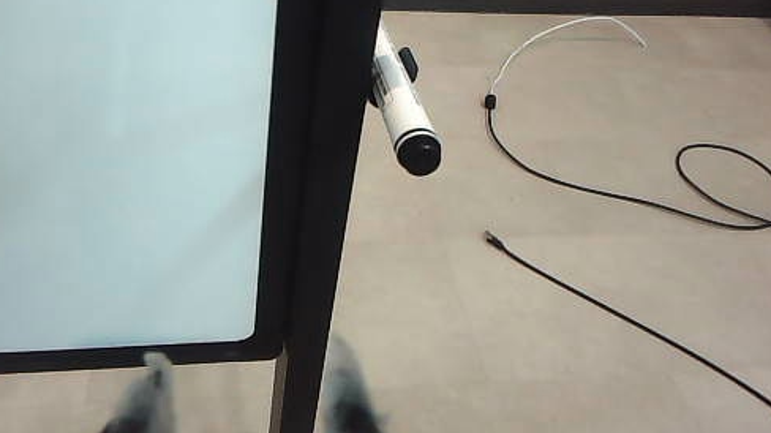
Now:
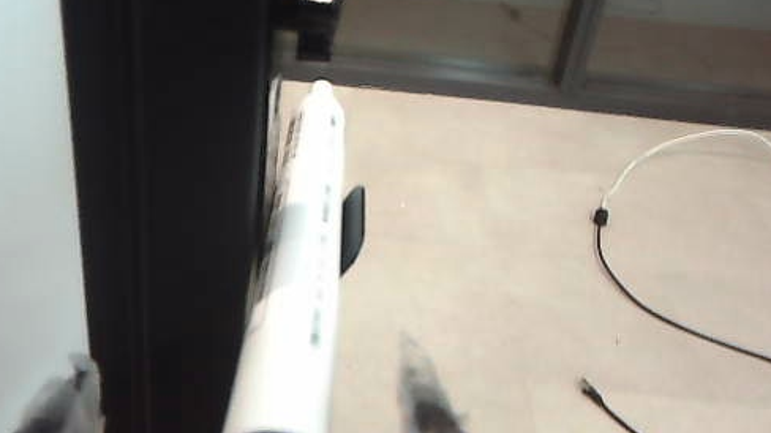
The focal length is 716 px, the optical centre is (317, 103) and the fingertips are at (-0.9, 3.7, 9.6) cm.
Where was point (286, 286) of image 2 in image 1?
[398, 85]
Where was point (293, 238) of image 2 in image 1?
[391, 67]
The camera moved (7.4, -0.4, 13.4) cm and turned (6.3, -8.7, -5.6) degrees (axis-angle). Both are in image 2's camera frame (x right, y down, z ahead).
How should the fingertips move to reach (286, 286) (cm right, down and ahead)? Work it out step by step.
Same point in image 1: (398, 85)
Lens distortion: small
Corrected for the turn = (398, 85) rotated by (-6.3, 8.7, 5.6) degrees = (509, 178)
Shift in x = 509 - 286 = 223 px
Pixels from centre = 509 - 317 = 192 px
Depth = (focal length * move right - pixels from centre * move ahead) / shift = (716 * 7.4 - 192 * 13.4) / 223 = (5298.4 - 2572.8) / 223 = 2725.6 / 223 = 12.2 cm
Right of the camera = (x - centre x) * depth / focal length = (286 - 317) * 12.2 / 716 = -0.5 cm
Down from the camera = (y - centre y) * depth / focal length = (286 - 103) * 12.2 / 716 = 3.1 cm
Offset = (right, down, depth) - fingertips = (-0.5, 3.1, 12.2) - (-0.9, 3.7, 9.6) = (0.4, -0.6, 2.6) cm
Between the fingers? no
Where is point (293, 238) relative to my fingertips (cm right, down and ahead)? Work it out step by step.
Same point in image 1: (391, 67)
Lens distortion: small
Corrected for the turn = (391, 67) rotated by (-6.3, 8.7, 5.6) degrees = (503, 159)
Shift in x = 503 - 293 = 210 px
Pixels from centre = 503 - 317 = 186 px
Depth = (focal length * move right - pixels from centre * move ahead) / shift = (716 * 7.4 - 186 * 13.4) / 210 = (5298.4 - 2492.4) / 210 = 2806 / 210 = 13.4 cm
Right of the camera = (x - centre x) * depth / focal length = (293 - 317) * 13.4 / 716 = -0.4 cm
Down from the camera = (y - centre y) * depth / focal length = (238 - 103) * 13.4 / 716 = 2.5 cm
Offset = (right, down, depth) - fingertips = (-0.4, 2.5, 13.4) - (-0.9, 3.7, 9.6) = (0.5, -1.2, 3.8) cm
Between the fingers? no
